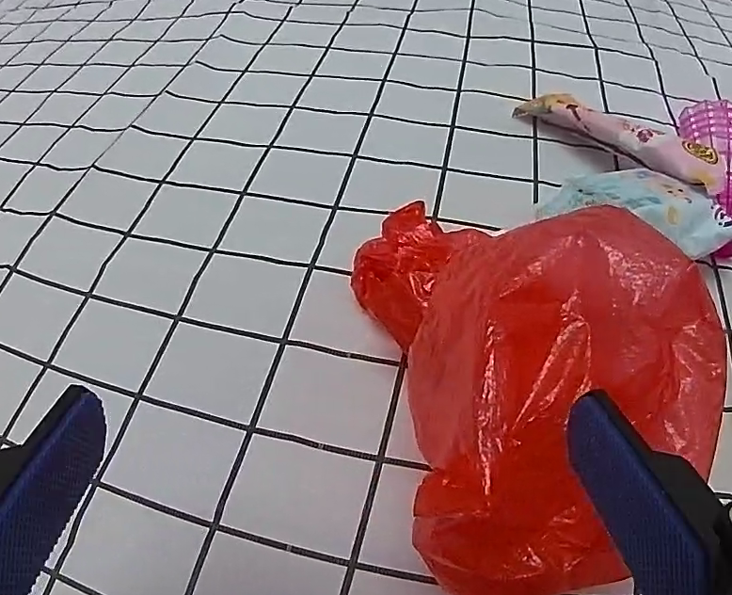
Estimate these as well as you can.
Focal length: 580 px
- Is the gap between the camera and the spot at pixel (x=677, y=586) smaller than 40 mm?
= no
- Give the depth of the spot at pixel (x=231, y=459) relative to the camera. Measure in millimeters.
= 192
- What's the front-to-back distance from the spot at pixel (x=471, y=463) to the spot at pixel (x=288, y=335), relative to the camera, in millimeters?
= 110
